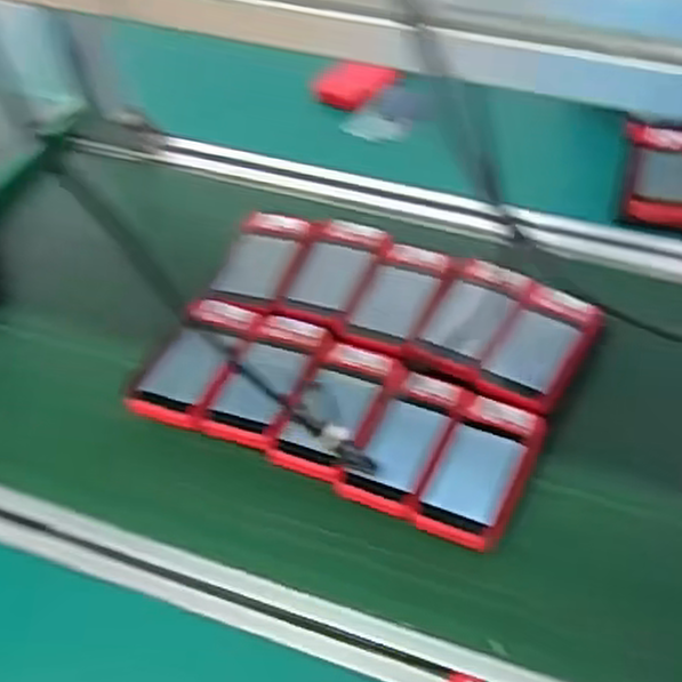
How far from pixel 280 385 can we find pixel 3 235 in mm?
370

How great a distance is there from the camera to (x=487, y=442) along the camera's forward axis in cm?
66.4

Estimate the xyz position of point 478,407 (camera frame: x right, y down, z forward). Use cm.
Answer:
(10.7, 5.2, 68.0)

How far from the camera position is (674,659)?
0.601m

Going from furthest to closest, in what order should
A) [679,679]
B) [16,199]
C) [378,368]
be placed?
[16,199] > [378,368] > [679,679]

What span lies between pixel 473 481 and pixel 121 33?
0.627m

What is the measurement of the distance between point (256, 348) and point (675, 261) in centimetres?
41.0

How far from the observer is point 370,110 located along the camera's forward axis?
99.0 cm

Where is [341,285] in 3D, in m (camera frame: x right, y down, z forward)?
(0.001, -0.049, 0.792)

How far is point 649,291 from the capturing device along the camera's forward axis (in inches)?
33.30

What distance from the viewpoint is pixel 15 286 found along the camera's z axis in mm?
913

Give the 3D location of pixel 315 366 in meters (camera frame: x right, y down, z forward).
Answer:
(-0.020, 0.021, 0.734)

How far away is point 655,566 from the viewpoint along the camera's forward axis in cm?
61.2

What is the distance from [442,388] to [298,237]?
0.772ft

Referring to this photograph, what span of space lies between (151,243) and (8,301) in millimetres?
146

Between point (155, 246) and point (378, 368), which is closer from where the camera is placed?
point (378, 368)

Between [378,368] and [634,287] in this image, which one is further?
[634,287]

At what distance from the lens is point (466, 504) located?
2.069 ft

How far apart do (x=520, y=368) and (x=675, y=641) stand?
23.5 cm

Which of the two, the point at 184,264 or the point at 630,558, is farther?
the point at 184,264

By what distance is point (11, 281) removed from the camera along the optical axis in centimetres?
91.4

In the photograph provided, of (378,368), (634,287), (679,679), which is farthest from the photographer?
(634,287)

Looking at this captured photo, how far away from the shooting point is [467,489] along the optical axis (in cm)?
63.9
